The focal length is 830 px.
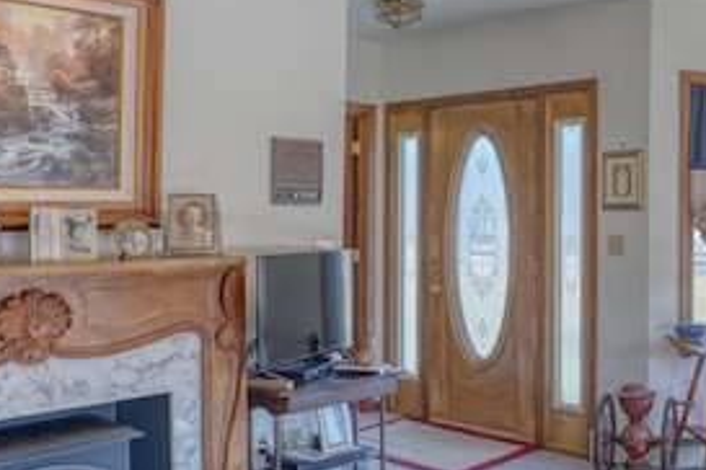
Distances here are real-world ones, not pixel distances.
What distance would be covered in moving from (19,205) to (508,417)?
305 centimetres

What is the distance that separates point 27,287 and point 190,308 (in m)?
0.54

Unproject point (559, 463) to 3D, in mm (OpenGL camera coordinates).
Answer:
(1155, -1281, -4461)

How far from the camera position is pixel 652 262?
13.7ft

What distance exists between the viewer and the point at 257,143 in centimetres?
366

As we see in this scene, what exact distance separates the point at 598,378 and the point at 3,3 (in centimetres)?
324

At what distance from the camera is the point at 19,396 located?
2858 millimetres

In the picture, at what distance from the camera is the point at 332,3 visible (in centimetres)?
387

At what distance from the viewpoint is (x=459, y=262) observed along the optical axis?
525cm

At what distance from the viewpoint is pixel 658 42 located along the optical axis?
4183mm

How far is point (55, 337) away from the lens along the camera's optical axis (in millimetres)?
2899

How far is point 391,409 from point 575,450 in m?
1.53

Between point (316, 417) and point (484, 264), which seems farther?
point (484, 264)

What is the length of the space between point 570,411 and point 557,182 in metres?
1.35

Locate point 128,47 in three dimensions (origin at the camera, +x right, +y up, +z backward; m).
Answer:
(-0.79, 0.69, -3.28)

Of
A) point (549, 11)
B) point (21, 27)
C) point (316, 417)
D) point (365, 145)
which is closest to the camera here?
point (21, 27)

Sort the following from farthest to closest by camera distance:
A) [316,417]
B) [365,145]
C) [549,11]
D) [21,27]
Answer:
[365,145]
[549,11]
[316,417]
[21,27]

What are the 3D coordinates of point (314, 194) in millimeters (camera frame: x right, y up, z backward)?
(-151, 179, -3820)

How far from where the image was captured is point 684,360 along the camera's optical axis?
4.17 metres

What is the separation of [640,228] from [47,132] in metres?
2.79

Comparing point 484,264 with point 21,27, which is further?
point 484,264

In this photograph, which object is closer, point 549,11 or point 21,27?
point 21,27

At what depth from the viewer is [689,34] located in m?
4.20
